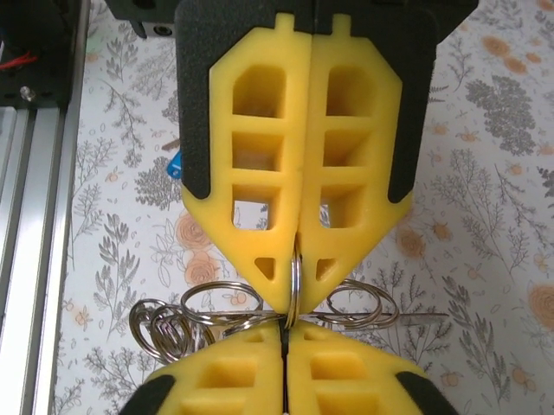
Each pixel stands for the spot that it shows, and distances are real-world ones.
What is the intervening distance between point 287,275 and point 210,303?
0.737 feet

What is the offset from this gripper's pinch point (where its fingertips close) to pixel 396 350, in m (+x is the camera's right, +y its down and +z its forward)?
(0.097, 0.086, 0.191)

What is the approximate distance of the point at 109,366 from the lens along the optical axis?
0.26 meters

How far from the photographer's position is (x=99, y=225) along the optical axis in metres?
0.31

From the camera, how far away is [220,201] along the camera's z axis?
74mm

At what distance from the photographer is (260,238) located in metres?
0.08

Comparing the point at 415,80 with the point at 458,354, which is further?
the point at 458,354

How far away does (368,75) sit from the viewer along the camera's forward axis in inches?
2.77

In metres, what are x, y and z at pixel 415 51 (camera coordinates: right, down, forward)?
(0.028, -0.033, 0.070)

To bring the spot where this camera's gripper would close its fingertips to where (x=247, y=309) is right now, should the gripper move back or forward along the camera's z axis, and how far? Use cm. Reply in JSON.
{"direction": "forward", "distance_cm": 19.4}

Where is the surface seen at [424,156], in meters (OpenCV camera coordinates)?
(0.163, -0.057, 0.378)

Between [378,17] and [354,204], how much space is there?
41 millimetres

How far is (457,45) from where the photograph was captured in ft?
1.54

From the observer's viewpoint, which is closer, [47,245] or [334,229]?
[334,229]

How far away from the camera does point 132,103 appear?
0.37 m

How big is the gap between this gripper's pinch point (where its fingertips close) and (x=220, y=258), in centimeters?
21.8

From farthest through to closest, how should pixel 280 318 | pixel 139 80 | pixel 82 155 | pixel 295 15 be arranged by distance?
pixel 139 80, pixel 82 155, pixel 280 318, pixel 295 15

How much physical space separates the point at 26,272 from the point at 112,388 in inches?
4.87

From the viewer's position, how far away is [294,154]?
71mm

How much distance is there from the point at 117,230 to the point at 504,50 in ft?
1.82

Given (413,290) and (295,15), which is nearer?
(295,15)

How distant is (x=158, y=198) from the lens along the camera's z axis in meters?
0.32

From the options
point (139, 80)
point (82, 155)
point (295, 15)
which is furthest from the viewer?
point (139, 80)

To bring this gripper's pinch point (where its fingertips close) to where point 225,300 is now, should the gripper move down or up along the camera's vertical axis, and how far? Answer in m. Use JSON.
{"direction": "down", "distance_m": 0.044}

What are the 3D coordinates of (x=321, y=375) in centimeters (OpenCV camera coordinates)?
(0.9, 3.6, 7.2)

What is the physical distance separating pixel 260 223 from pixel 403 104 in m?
0.26

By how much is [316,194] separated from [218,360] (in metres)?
0.04
